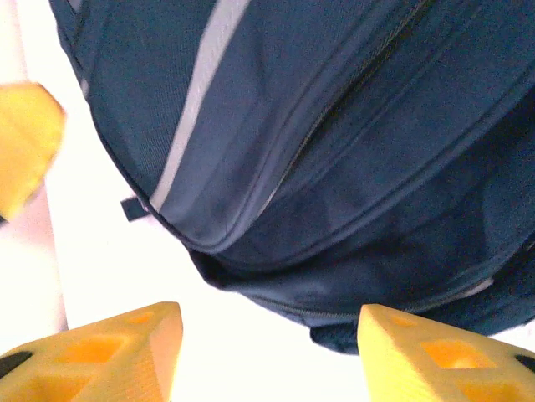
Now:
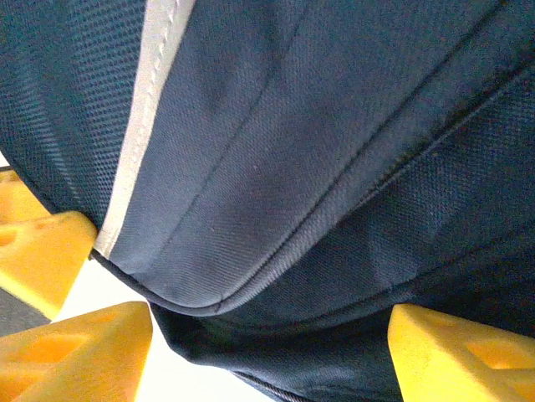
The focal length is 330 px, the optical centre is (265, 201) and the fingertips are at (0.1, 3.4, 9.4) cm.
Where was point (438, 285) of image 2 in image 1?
[369, 225]
